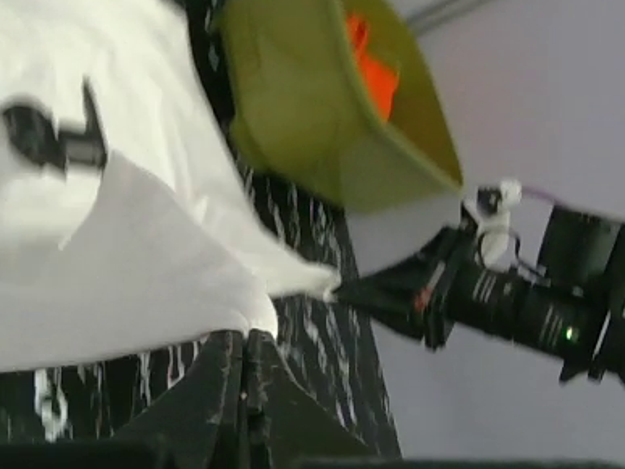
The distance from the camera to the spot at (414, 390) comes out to 91.0cm.
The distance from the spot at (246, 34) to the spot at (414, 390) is 53.6cm.
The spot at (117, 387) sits 44.1cm from the camera.
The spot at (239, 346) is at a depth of 12.1cm.
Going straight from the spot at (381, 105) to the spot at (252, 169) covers 24.6cm.
